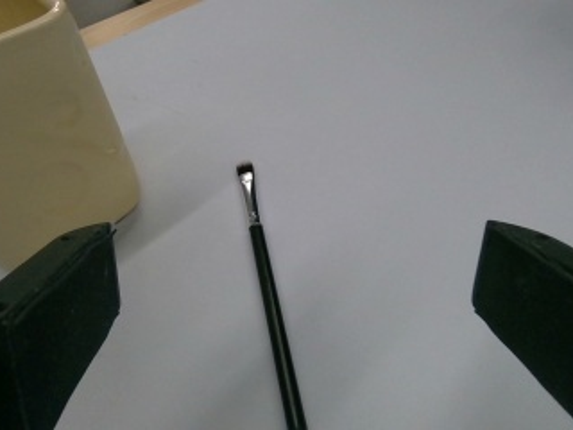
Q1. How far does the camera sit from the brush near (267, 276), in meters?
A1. 0.187

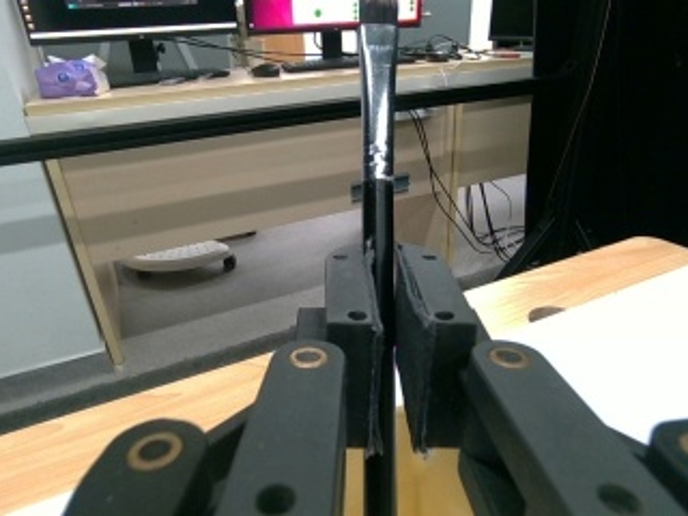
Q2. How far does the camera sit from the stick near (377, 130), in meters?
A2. 0.097

